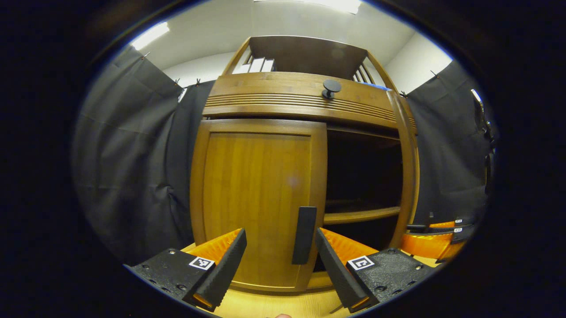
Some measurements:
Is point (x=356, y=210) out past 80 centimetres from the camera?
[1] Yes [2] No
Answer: 2
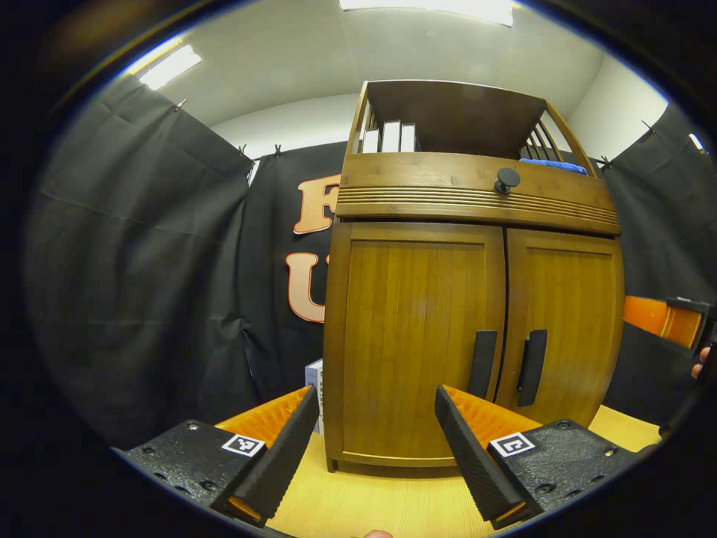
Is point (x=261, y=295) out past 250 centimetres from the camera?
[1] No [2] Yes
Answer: 1
